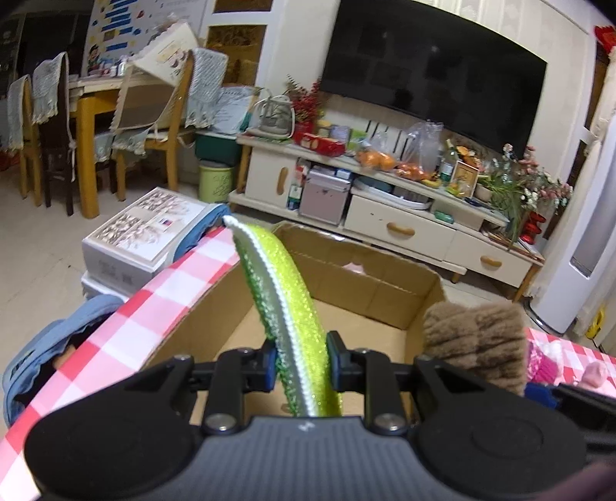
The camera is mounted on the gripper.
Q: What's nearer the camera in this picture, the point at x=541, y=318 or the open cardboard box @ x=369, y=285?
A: the open cardboard box @ x=369, y=285
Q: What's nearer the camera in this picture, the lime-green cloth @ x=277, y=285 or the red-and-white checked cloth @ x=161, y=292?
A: the lime-green cloth
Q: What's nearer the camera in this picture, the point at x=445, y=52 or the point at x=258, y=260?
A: the point at x=258, y=260
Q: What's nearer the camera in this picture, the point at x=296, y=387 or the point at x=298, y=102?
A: the point at x=296, y=387
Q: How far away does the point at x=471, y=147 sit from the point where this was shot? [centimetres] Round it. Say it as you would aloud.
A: one hundred twenty-four centimetres
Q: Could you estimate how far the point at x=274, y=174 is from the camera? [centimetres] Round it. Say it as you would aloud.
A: one hundred twenty-eight centimetres
